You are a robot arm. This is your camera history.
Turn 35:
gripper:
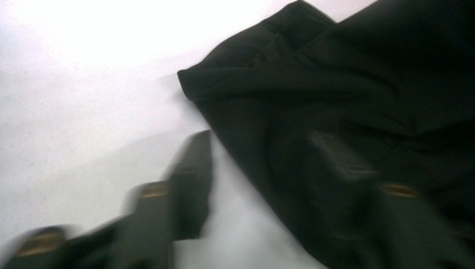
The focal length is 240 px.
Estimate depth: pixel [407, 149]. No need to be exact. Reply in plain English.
Looks like 5 inches.
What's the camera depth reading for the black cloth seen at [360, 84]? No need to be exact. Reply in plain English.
Roughly 6 inches from the viewpoint.
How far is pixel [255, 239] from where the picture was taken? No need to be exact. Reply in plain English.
I'd say 4 inches.
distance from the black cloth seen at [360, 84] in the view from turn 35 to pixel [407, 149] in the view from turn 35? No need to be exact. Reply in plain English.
My estimate is 2 inches.
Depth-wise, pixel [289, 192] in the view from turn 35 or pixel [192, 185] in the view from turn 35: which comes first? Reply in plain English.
Pixel [192, 185] in the view from turn 35 is nearer the lens.
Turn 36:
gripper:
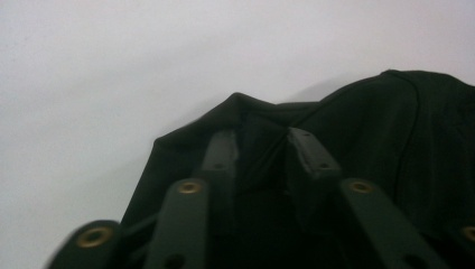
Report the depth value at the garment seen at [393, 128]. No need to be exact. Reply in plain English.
Maybe 5 inches.
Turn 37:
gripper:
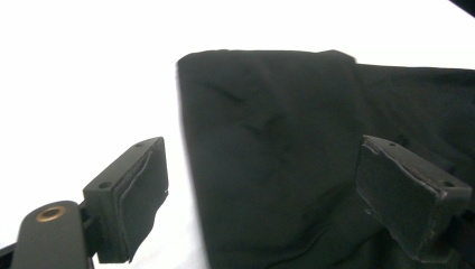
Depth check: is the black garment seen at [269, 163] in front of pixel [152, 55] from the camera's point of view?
yes
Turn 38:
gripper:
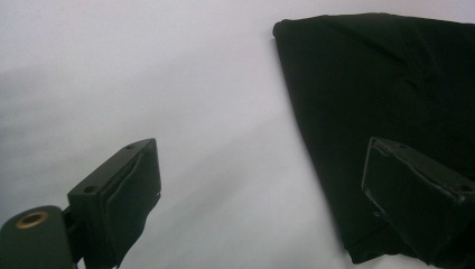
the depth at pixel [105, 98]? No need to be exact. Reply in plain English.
About 7 inches.
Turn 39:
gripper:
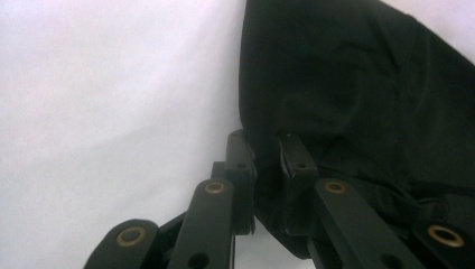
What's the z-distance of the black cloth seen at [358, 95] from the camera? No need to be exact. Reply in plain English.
About 8 inches from the camera.
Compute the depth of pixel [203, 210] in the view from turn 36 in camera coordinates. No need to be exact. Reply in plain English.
Estimated at 2 inches.
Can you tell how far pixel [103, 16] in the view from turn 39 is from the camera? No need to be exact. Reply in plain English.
That's 5 inches.
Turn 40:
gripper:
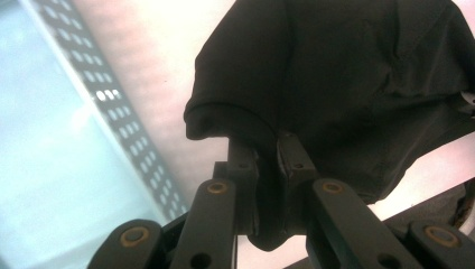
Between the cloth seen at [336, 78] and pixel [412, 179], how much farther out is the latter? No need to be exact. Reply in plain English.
4 inches more distance.
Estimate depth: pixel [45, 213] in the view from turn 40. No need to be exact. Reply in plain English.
The depth is 9 inches.
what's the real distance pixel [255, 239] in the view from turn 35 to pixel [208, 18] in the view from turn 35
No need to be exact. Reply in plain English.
That's roughly 6 inches.
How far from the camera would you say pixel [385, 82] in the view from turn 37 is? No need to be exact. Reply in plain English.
10 inches.
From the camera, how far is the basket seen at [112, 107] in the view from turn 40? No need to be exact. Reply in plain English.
Somewhere near 7 inches.
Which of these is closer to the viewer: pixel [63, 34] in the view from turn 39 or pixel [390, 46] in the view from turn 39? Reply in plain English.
Pixel [63, 34] in the view from turn 39 is closer to the camera.
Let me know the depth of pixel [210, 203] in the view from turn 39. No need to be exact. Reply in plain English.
Pixel [210, 203] in the view from turn 39 sits about 3 inches away.
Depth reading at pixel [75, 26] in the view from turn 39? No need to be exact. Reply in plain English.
I'd say 5 inches.
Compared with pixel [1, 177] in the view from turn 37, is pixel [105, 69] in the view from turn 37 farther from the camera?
yes
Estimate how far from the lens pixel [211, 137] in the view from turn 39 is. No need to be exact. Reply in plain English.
Maybe 5 inches.
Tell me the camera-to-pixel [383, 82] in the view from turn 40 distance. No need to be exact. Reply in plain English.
Close to 7 inches.
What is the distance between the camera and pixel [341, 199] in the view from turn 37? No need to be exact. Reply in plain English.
That's 7 inches.
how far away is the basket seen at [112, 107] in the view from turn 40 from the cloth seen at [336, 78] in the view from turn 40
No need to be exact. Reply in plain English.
My estimate is 7 inches.
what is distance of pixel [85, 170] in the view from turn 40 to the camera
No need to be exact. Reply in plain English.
9 inches or so.
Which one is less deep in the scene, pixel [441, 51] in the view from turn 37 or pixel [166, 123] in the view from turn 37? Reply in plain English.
It's pixel [166, 123] in the view from turn 37.
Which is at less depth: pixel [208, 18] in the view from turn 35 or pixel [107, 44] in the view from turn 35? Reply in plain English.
Pixel [107, 44] in the view from turn 35 is nearer the lens.
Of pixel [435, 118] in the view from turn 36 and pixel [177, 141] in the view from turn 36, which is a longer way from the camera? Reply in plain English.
Pixel [435, 118] in the view from turn 36, I'd say.
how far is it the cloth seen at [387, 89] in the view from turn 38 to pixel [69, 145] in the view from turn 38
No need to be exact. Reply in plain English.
9 inches
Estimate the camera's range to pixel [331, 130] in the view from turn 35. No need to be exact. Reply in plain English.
About 5 inches.
